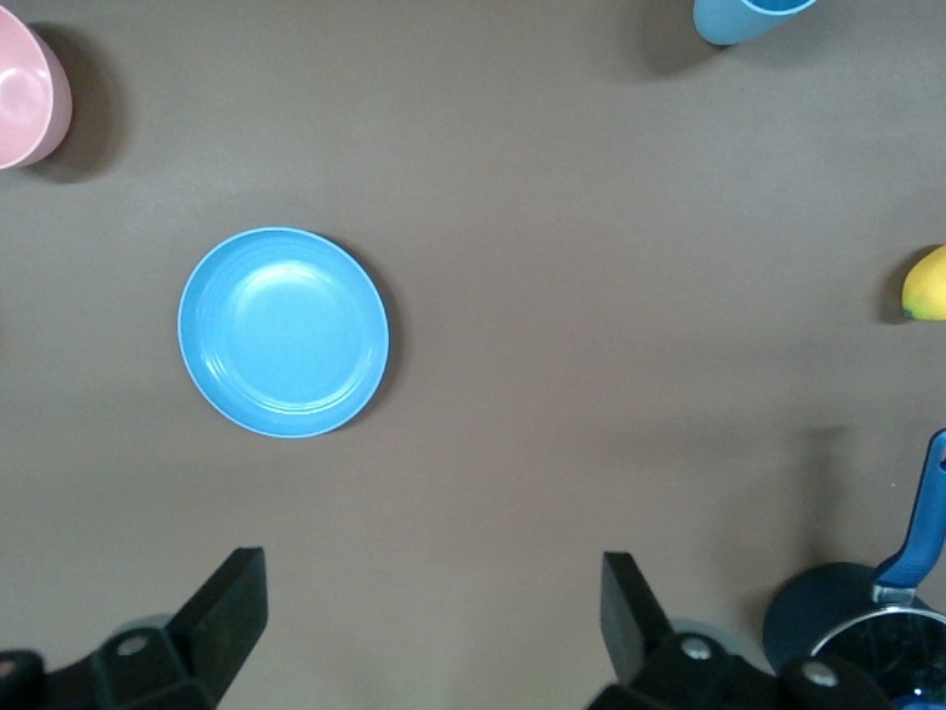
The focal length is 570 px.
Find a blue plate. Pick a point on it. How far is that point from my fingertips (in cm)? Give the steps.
Where the fingertips would meet: at (439, 565), depth ~ 16.4 cm
Blue plate: at (284, 333), depth ~ 55.1 cm
Ahead = object depth - fingertip depth = 55.1 - 16.4 = 38.7 cm
Right of the fingertips ~ -17.4 cm
Down from the fingertips ~ -8.3 cm
Total distance = sqrt(ahead**2 + right**2 + down**2) = sqrt(38.7**2 + (-17.4)**2 + (-8.3)**2) = 43.2 cm
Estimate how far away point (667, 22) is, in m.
0.49
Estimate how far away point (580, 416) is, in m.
0.56
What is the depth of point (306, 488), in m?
0.59
